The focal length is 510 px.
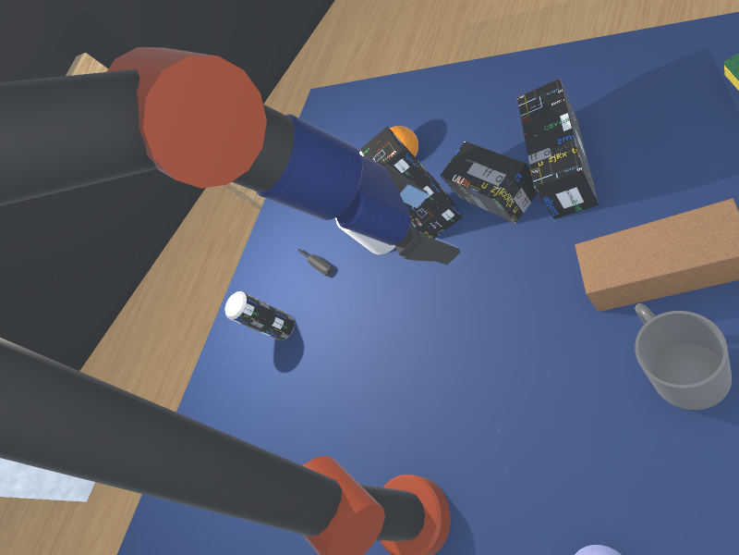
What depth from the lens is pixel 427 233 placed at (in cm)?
86.4

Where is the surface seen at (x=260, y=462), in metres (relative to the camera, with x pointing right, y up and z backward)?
(-0.094, -0.159, -0.442)

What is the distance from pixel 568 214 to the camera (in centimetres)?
75.4

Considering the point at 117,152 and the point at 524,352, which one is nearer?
the point at 117,152

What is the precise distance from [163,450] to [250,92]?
0.815 ft

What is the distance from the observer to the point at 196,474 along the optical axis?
381 mm

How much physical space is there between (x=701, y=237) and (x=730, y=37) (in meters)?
0.350

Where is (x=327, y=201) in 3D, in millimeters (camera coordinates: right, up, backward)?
(-32, 59, -395)

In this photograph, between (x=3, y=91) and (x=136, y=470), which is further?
(x=136, y=470)

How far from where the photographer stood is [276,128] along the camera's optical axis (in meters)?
0.358

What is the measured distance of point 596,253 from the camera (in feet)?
2.101

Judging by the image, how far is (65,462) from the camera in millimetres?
312

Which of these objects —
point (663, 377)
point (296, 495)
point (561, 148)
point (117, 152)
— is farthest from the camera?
point (561, 148)

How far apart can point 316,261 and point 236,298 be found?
0.565 feet

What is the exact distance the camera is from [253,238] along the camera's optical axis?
117.8 cm

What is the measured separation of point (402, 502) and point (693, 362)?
0.382 meters

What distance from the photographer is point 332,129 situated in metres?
1.168

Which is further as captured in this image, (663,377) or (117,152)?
(663,377)

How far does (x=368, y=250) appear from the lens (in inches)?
37.74

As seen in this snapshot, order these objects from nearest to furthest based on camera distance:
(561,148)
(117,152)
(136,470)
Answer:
(117,152)
(136,470)
(561,148)

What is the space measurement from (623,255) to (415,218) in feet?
1.048

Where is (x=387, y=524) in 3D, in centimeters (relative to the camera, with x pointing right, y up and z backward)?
(2.1, -28.7, -59.9)

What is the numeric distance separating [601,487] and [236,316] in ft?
1.996
